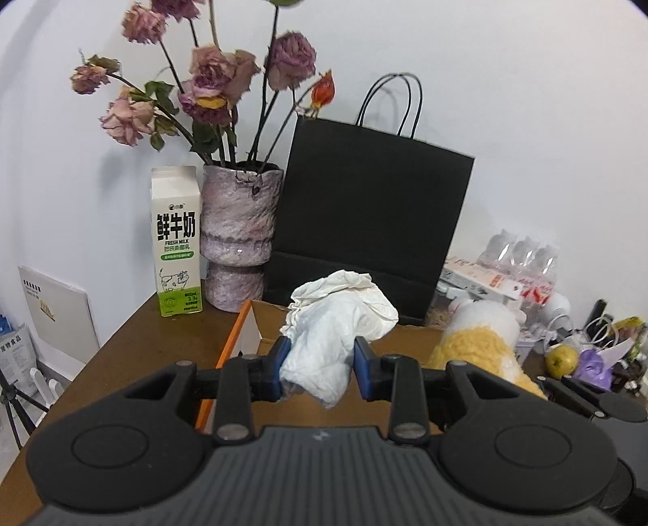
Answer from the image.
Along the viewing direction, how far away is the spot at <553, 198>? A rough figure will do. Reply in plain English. Roughly 0.47 m from the viewpoint.
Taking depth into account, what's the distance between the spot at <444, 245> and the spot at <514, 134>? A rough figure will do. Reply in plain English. It's about 0.28 m.
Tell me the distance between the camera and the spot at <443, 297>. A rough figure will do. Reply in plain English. Roughly 0.48 m from the viewpoint.
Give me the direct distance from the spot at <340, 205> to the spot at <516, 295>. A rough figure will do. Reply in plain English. Somewhere around 0.31 m.
